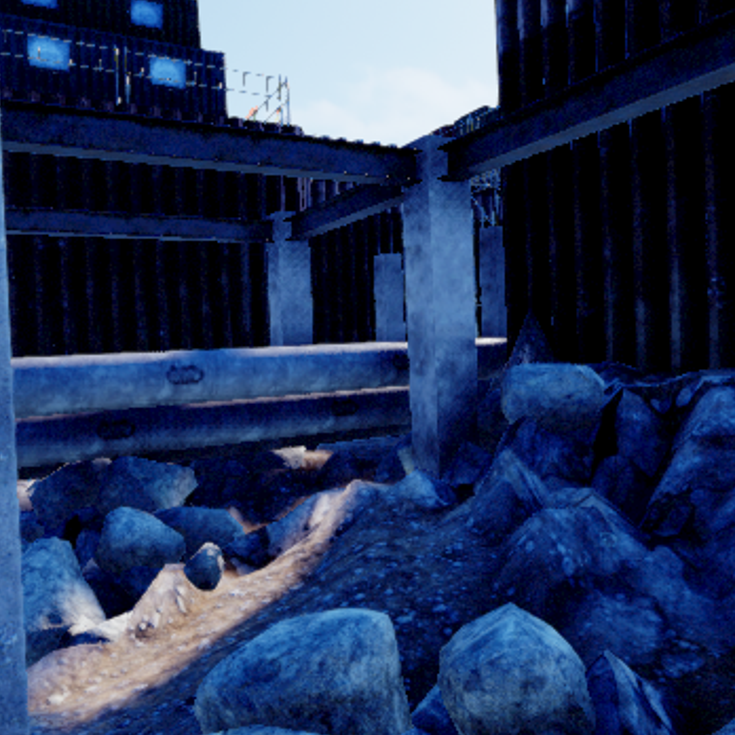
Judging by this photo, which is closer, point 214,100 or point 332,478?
point 332,478

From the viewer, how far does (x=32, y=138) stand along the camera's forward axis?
20.4 ft

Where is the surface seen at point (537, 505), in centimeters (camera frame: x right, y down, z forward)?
(142, 113, 558)

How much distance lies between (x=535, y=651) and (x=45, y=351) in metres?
14.3

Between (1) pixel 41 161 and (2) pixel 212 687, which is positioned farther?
(1) pixel 41 161

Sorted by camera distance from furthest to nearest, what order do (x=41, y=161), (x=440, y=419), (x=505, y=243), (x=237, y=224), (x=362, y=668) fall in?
(x=41, y=161), (x=237, y=224), (x=505, y=243), (x=440, y=419), (x=362, y=668)

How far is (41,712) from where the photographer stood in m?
4.88

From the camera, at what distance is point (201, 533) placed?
25.3 ft

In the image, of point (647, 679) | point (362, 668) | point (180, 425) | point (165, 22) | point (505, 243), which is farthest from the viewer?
point (165, 22)

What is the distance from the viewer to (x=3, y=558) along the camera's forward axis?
4.88ft

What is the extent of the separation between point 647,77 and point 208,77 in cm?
1603

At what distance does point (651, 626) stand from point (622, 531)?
90 centimetres

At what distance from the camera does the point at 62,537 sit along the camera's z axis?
8.74 meters

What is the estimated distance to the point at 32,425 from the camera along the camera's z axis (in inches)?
331

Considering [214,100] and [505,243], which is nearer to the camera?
[505,243]

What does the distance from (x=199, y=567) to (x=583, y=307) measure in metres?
5.85

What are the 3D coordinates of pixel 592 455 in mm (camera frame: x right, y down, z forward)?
(2242, 855, 6628)

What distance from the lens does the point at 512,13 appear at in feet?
33.2

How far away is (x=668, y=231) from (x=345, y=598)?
5763 millimetres

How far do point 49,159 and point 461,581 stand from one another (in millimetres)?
13980

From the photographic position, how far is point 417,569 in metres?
5.02

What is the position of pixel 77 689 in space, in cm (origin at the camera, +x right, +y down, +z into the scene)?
(-220, 245, 535)

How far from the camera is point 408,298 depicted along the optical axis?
8407mm
